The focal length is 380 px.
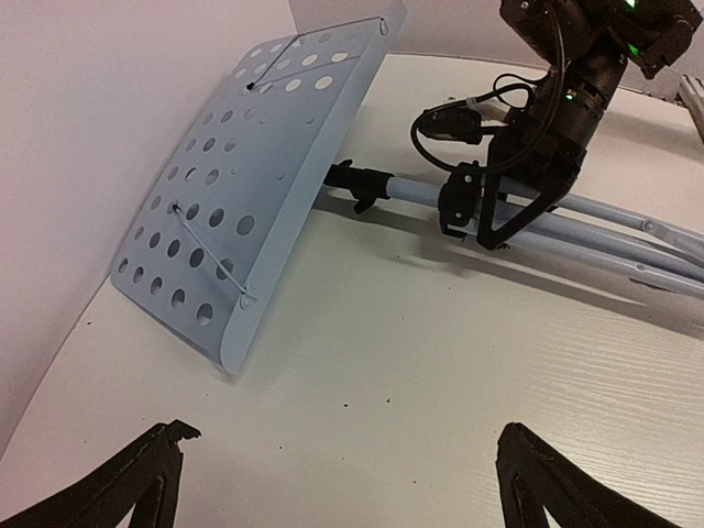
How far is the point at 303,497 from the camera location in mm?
231

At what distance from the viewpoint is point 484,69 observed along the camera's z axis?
52.0cm

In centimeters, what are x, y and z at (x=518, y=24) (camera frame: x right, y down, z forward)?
(12.1, -15.8, 20.2)

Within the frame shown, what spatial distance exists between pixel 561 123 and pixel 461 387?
0.681ft

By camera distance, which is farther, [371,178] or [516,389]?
[371,178]

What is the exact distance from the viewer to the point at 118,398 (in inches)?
11.97

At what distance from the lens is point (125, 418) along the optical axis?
29.0cm

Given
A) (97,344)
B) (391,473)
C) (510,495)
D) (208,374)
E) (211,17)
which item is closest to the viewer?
(510,495)

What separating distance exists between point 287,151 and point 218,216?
86 mm

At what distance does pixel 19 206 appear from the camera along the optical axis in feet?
0.98

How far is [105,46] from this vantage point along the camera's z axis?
0.34m

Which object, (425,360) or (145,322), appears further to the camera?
(145,322)

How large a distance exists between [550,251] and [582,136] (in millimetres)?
96

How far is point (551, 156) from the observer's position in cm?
23.4

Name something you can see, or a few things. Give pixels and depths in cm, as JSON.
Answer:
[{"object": "desk", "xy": [341, 330], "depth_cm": 30.8}]

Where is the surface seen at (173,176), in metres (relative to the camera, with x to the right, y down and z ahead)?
(-0.202, -0.097, 0.413)

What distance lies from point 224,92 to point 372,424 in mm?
425

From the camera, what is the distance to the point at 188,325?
0.973 feet
